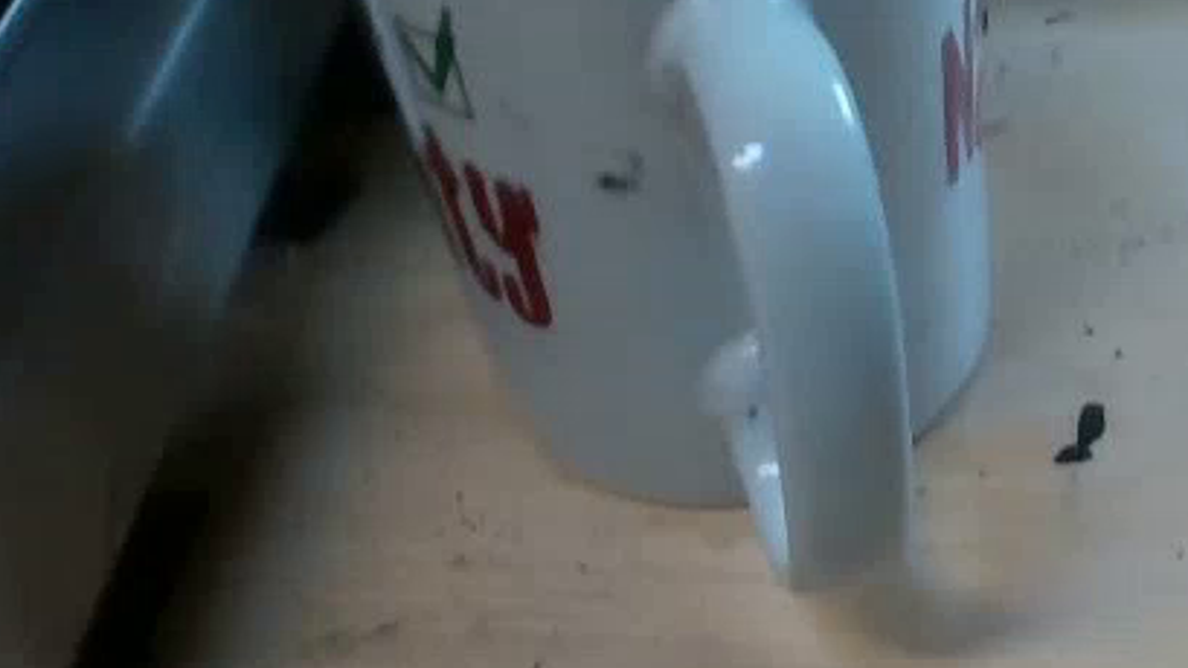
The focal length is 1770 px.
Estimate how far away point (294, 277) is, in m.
0.308
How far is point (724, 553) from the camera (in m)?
0.257
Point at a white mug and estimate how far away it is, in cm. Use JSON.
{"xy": [681, 79], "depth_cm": 20.3}
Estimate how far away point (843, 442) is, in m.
0.199
